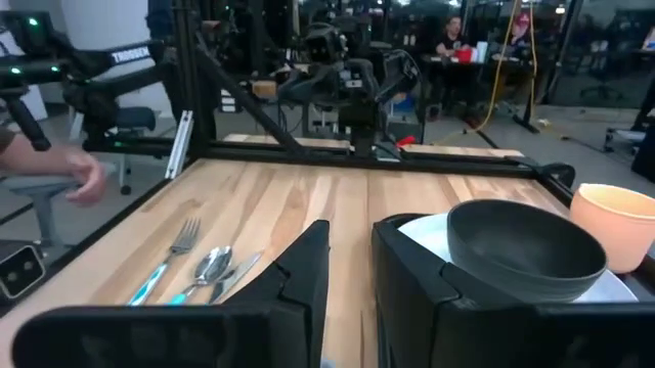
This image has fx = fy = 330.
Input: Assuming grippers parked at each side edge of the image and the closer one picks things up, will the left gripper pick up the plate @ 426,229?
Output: No
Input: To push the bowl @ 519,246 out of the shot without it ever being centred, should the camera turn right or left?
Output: Left
